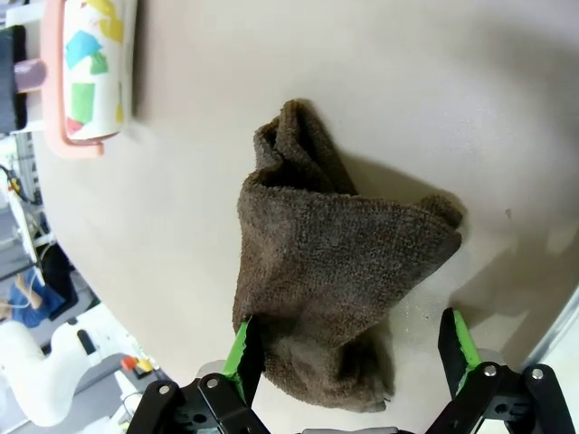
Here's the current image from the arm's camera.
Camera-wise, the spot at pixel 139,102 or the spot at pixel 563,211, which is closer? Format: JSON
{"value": "spot at pixel 563,211"}
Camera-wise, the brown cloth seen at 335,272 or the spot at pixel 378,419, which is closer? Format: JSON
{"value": "brown cloth seen at 335,272"}
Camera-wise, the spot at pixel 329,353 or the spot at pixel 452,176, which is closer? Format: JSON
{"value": "spot at pixel 452,176"}
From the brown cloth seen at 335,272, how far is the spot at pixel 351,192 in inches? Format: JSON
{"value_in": 1.6}
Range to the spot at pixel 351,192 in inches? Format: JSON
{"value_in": 5.5}
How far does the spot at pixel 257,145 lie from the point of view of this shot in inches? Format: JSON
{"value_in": 5.7}
